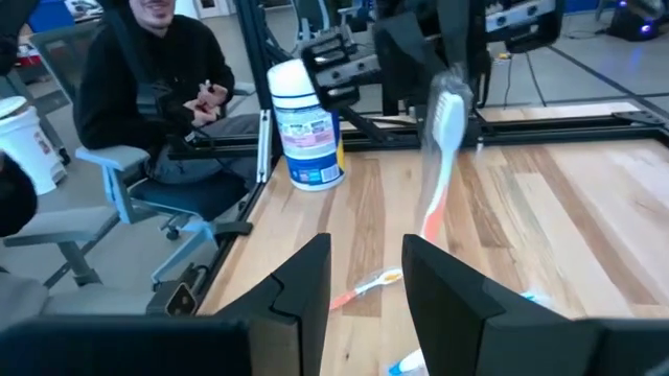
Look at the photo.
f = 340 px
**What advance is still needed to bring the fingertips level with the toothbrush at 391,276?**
273 millimetres

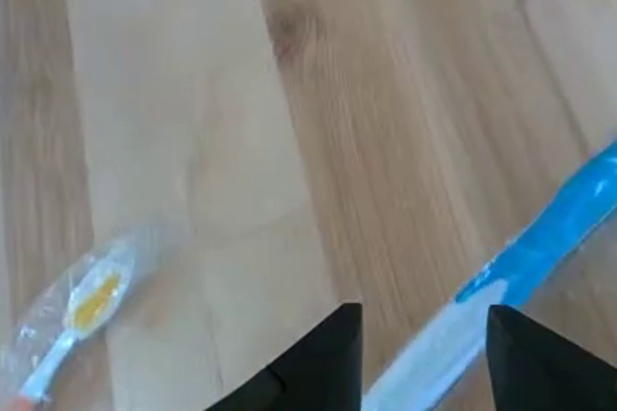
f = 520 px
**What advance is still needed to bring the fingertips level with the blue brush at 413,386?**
15 millimetres

